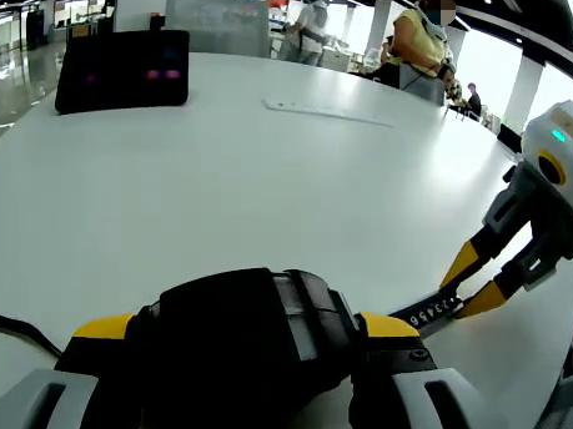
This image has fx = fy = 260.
In this image, the depth of the surface at (64, 126) is roughly 26.1 cm.
From the viewpoint of this photo, the tape measure case seen at (236, 367) is 6.5 cm away.
The depth at the surface at (146, 177) is 22.5 cm.
Measured from the camera, the surface at (105, 245) is 15.8 cm away.
The distance from the tape measure case seen at (236, 367) to the surface at (425, 70) is 166.0 cm.
Between the surface at (69, 180) and the surface at (425, 70), the one that comes first in depth is the surface at (69, 180).
The range from the camera to the surface at (272, 262) is 19.1 cm.
